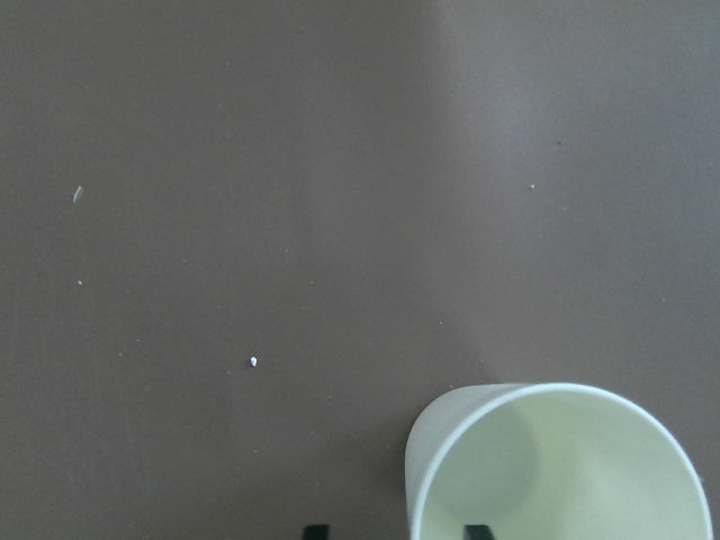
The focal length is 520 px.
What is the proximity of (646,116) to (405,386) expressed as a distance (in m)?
0.160

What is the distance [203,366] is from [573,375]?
15.1 cm

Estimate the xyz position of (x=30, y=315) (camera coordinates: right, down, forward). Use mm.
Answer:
(-131, 17, 207)

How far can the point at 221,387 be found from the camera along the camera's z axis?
0.682ft

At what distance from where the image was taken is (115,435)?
0.668 ft

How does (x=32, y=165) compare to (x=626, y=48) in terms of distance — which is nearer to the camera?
(x=32, y=165)

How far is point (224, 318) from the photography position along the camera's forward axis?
0.693 feet

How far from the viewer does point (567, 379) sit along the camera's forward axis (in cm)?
21.6

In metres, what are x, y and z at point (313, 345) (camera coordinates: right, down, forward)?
(-0.019, 0.030, 0.212)

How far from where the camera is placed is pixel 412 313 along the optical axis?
0.708ft

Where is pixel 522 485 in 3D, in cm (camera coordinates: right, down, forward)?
(6.4, 8.4, 20.7)

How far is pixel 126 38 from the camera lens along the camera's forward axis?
0.223 m

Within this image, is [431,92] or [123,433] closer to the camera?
[123,433]

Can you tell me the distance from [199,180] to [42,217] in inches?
2.55

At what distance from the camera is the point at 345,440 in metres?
0.208

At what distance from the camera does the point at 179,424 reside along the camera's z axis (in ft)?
0.674

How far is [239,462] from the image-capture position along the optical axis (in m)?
0.205

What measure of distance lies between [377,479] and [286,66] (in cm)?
17.6

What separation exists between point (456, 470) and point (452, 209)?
10.6 cm

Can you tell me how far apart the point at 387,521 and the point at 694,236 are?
0.581 feet
